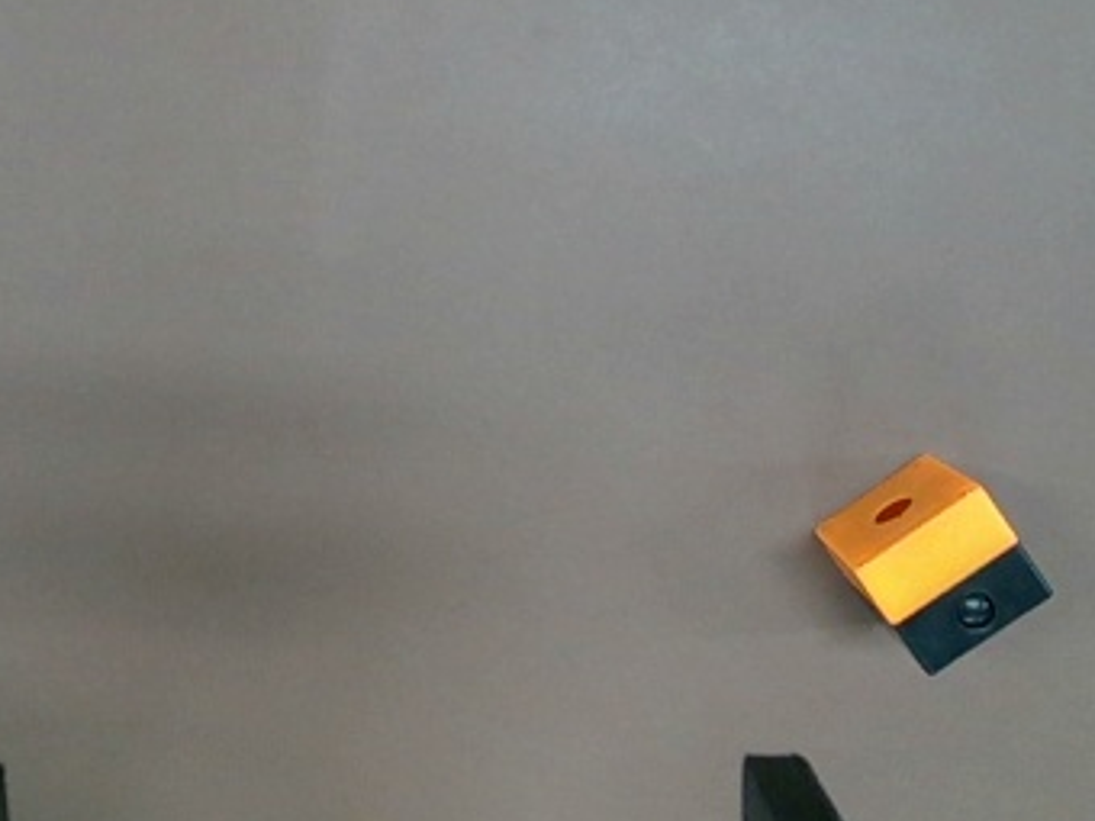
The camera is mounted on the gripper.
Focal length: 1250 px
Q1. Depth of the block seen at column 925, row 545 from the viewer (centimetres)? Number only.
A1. 58.1

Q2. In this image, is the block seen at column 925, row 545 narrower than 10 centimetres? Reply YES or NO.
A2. YES

